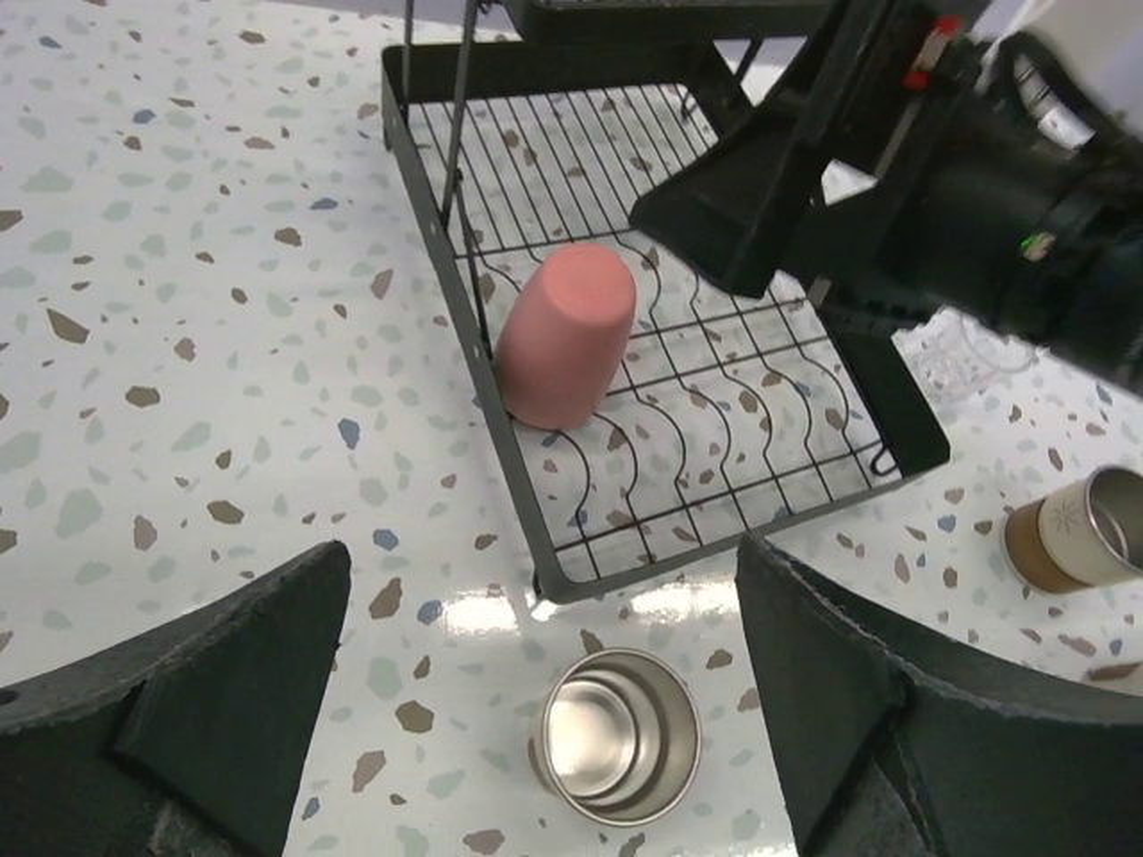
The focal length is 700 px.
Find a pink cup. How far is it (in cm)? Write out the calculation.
Location: (561, 347)
Endpoints: (512, 312), (620, 358)
Apparent span = sqrt((620 - 512)^2 + (358 - 312)^2) = 117 px
True span ≈ 6.6 cm
Distance = focal length * true span / apparent span = 700 * 6.6 / 117 = 39.5 cm
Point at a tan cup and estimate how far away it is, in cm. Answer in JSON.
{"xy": [1074, 540], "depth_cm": 45.9}
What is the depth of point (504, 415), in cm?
40.0
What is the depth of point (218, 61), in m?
0.538
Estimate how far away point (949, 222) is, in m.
0.219
